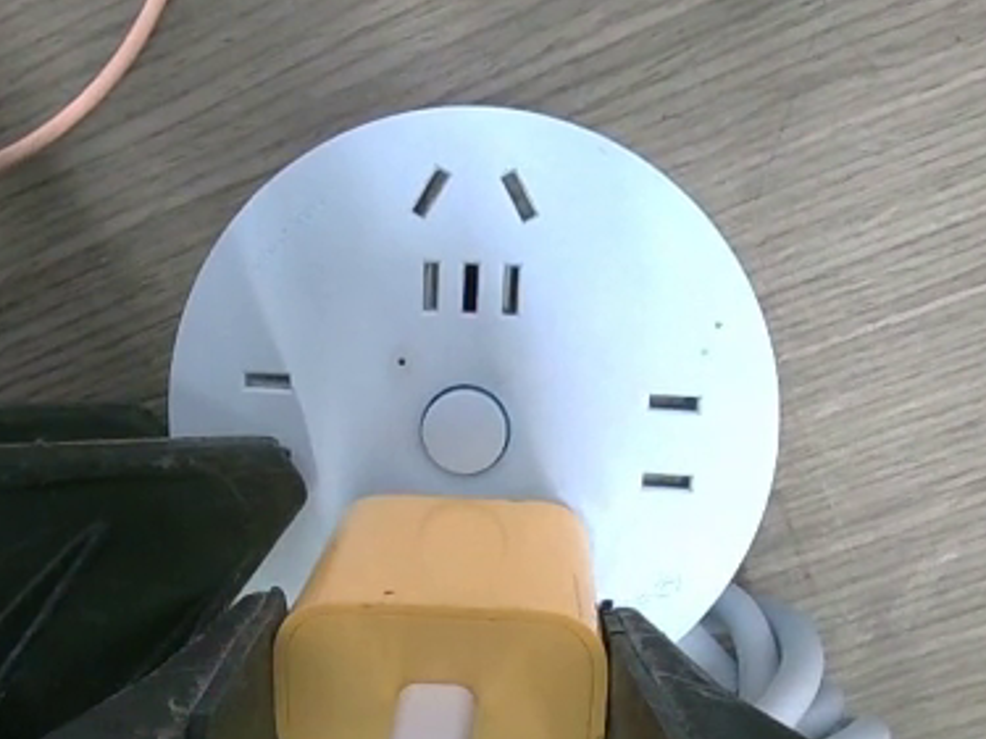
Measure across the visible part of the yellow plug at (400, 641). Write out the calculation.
True span: about 4.1 cm
Opposite edges: (280, 636), (603, 652)
Span in the image = sqrt((603 - 280)^2 + (652 - 636)^2) = 323 px
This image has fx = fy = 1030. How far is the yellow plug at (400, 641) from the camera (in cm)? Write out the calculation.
Distance from the camera = focal length * true span / span in the image = 1030 * 4.1 / 323 = 13.1 cm
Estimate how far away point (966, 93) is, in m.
0.179
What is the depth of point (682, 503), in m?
0.167
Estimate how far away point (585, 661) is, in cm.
13.1
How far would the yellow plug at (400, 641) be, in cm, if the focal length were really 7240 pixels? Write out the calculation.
Distance from the camera = focal length * true span / span in the image = 7240 * 4.1 / 323 = 91.9 cm
